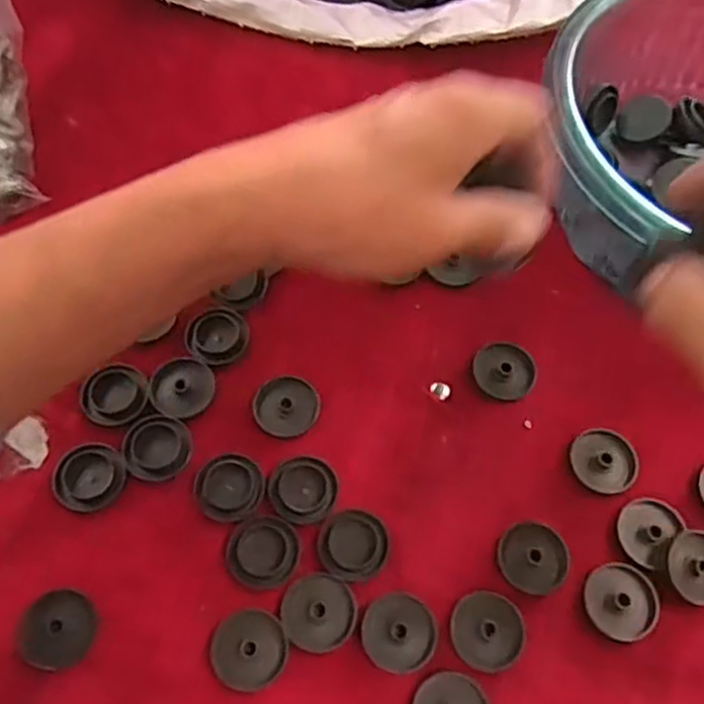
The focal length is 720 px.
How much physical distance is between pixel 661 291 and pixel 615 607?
0.160 meters

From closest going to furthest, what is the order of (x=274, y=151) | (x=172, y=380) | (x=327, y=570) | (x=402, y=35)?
(x=274, y=151)
(x=327, y=570)
(x=172, y=380)
(x=402, y=35)

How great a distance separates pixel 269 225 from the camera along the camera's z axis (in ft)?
0.756

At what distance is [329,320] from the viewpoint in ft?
1.291

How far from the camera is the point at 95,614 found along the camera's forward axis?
32.1 cm

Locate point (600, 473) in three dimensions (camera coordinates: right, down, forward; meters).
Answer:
(0.124, 0.061, 0.358)

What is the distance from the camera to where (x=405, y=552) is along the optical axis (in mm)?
338

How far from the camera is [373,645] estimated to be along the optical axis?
0.318 meters

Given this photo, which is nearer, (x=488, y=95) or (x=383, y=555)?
(x=488, y=95)

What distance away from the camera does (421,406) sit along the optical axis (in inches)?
14.86

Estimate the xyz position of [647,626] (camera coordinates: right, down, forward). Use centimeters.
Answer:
(13.5, 12.5, 32.9)

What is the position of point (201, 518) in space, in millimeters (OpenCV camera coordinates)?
(-71, 79, 341)

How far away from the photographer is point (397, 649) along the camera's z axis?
0.317m

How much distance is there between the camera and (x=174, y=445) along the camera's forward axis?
353 mm

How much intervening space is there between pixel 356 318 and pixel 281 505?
0.367 feet

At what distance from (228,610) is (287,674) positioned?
1.51 inches

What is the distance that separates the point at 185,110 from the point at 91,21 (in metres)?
0.091

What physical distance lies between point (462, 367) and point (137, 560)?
0.191 meters

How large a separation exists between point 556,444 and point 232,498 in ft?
0.543

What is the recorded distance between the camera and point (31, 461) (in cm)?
35.3

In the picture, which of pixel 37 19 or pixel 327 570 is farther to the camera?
pixel 37 19

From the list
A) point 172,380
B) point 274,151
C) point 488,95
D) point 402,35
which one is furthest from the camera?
point 402,35
